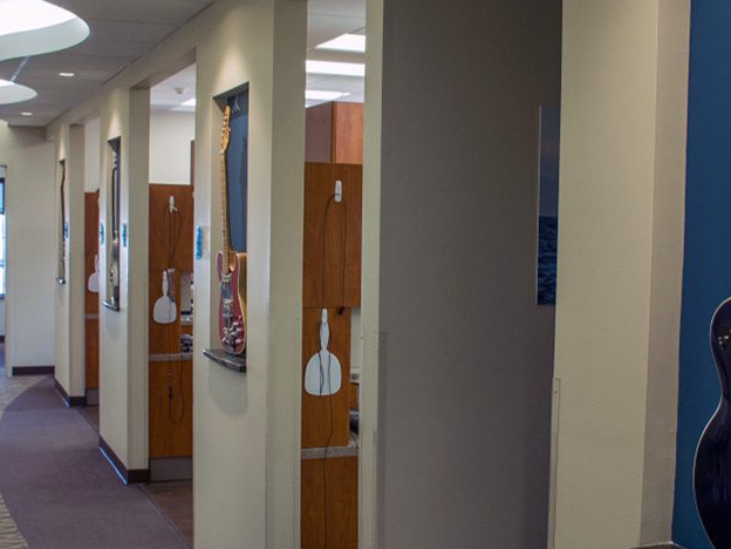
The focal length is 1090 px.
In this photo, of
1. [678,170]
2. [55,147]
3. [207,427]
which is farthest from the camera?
[55,147]

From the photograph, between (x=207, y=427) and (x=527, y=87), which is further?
(x=207, y=427)

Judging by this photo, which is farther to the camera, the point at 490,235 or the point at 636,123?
the point at 490,235

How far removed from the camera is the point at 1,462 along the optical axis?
8.23 metres

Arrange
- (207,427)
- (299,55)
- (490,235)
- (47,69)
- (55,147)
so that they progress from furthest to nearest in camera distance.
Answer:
(55,147) > (47,69) > (207,427) > (299,55) > (490,235)

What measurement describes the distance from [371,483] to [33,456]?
563 cm

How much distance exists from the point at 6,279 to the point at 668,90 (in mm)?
11459

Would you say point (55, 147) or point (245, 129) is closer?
point (245, 129)

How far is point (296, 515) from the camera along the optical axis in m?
4.50

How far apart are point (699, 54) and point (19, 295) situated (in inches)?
455

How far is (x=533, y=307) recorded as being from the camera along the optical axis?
147 inches

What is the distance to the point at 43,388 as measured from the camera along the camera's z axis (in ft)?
39.1

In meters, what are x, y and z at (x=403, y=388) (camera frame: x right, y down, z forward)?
(0.12, 0.37, 3.54)

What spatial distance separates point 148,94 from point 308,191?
10.7ft

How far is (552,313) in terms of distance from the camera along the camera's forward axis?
12.4 ft

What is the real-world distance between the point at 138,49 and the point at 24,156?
21.3ft

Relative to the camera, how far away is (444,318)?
11.8ft

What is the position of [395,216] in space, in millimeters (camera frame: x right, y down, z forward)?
(95, -184, 3468)

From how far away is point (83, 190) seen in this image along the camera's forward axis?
35.1ft

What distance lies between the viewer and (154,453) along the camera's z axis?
7704 millimetres

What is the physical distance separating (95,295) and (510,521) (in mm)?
7808

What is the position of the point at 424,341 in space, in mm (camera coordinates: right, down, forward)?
(194, 221, 3567)

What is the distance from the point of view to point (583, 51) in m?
2.46
